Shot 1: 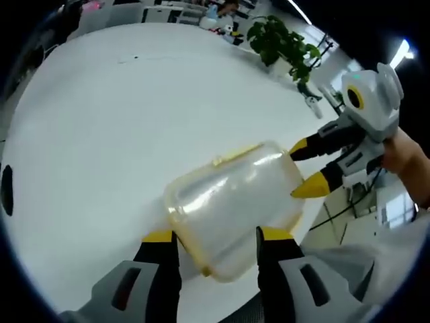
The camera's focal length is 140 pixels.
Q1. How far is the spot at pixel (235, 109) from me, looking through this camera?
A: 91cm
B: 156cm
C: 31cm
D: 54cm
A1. C

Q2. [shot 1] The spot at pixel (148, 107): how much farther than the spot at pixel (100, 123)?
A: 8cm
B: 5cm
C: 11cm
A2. B

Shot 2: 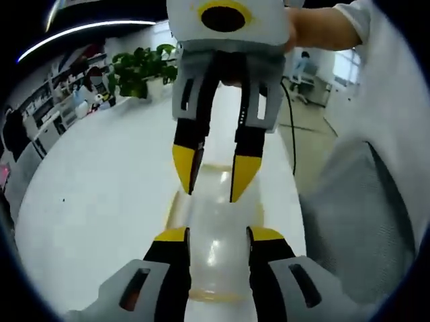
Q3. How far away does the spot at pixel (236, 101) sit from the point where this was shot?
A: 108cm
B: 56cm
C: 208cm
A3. B

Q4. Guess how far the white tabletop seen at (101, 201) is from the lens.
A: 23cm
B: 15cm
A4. A

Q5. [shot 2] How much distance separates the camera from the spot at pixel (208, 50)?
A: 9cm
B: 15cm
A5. A

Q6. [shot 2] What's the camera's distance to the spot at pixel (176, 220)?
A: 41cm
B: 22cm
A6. B

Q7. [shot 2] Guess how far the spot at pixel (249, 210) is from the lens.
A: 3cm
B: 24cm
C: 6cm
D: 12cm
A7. B

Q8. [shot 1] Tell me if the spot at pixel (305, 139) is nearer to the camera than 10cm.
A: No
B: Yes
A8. A

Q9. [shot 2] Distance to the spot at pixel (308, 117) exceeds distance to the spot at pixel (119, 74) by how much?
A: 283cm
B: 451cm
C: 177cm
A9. C

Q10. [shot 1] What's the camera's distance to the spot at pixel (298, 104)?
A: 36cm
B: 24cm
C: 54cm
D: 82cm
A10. C

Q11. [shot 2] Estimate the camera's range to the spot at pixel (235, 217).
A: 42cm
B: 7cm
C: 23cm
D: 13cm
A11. C

